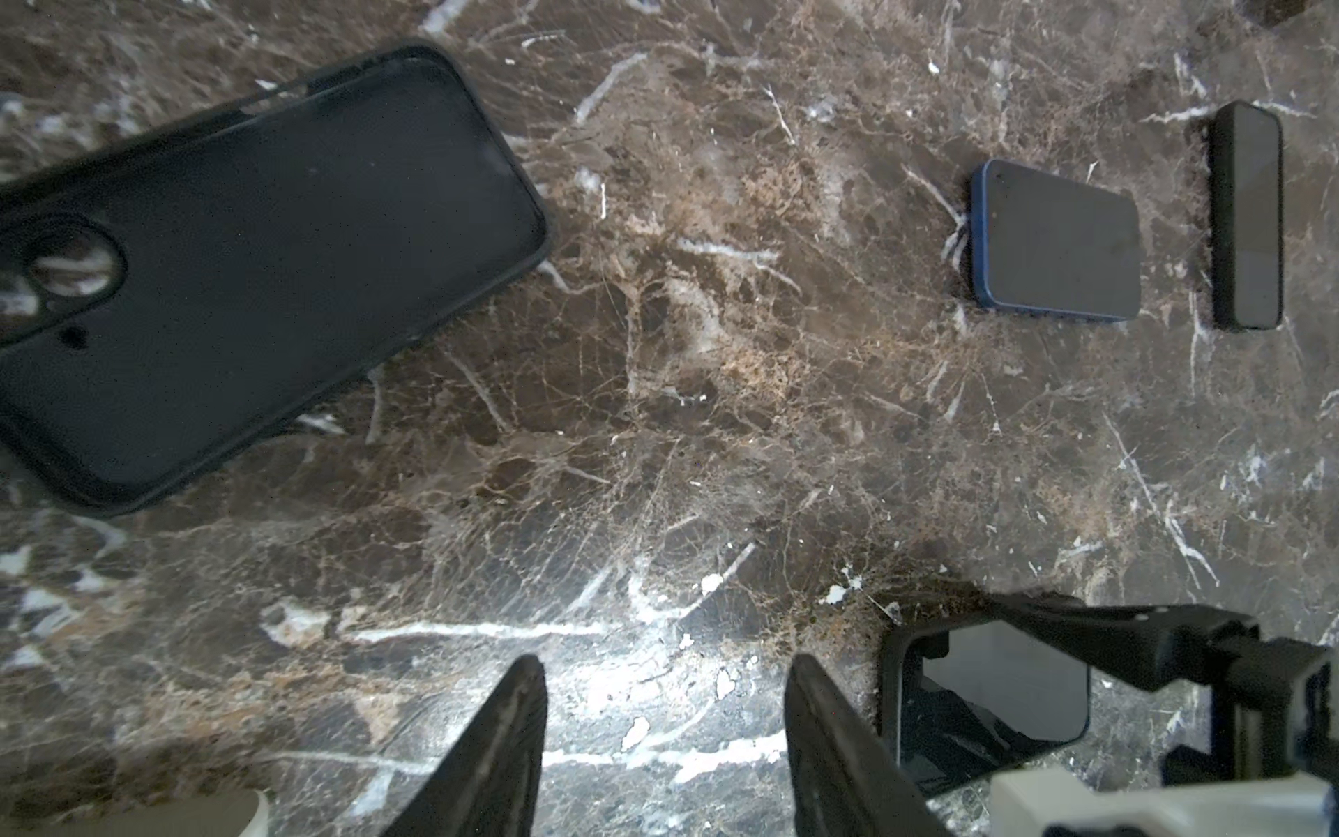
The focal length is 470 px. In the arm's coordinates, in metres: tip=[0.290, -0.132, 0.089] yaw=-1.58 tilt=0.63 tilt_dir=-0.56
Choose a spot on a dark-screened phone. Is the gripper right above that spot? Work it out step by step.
Dark-screened phone: at (1015, 689)
Where the gripper would land: (577, 581)
Gap right in the picture ≈ 0.240 m
Gap up in the picture ≈ -0.078 m
Picture right, in the arm's axes = (cos(yaw), sin(yaw)) = (cos(-1.58), sin(-1.58)) = (-0.009, -1.000)
Picture up, in the arm's axes = (-sin(yaw), cos(yaw)) = (1.000, -0.009)
Move = gap right * picture right + gap up * picture up = 0.240 * (-0.009, -1.000) + (-0.078) * (1.000, -0.009) = (-0.080, -0.239) m
Target = tip + move = (0.290, -0.132) + (-0.080, -0.239) = (0.210, -0.371) m
Distance to move = sqrt((-0.080)^2 + (-0.239)^2) = 0.252 m
Lined up (within 0.02 m)? 0.252 >= 0.02, so no
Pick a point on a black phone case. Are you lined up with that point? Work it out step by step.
Black phone case: at (239, 276)
Where the gripper would land: (577, 581)
Gap right in the picture ≈ -0.100 m
Gap up in the picture ≈ 0.092 m
Picture right, in the arm's axes = (cos(yaw), sin(yaw)) = (cos(-1.58), sin(-1.58)) = (-0.009, -1.000)
Picture up, in the arm's axes = (-sin(yaw), cos(yaw)) = (1.000, -0.009)
Move = gap right * picture right + gap up * picture up = -0.100 * (-0.009, -1.000) + 0.092 * (1.000, -0.009) = (0.093, 0.099) m
Target = tip + move = (0.290, -0.132) + (0.093, 0.099) = (0.383, -0.033) m
Distance to move = sqrt(0.093^2 + 0.099^2) = 0.136 m
Lined up (within 0.02 m)? 0.136 >= 0.02, so no
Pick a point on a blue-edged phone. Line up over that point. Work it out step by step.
Blue-edged phone: at (1050, 246)
Where the gripper would land: (577, 581)
Gap right in the picture ≈ 0.258 m
Gap up in the picture ≈ 0.148 m
Picture right, in the arm's axes = (cos(yaw), sin(yaw)) = (cos(-1.58), sin(-1.58)) = (-0.009, -1.000)
Picture up, in the arm's axes = (-sin(yaw), cos(yaw)) = (1.000, -0.009)
Move = gap right * picture right + gap up * picture up = 0.258 * (-0.009, -1.000) + 0.148 * (1.000, -0.009) = (0.146, -0.259) m
Target = tip + move = (0.290, -0.132) + (0.146, -0.259) = (0.436, -0.391) m
Distance to move = sqrt(0.146^2 + (-0.259)^2) = 0.297 m
Lined up already (within 0.02 m)? 0.297 >= 0.02, so no
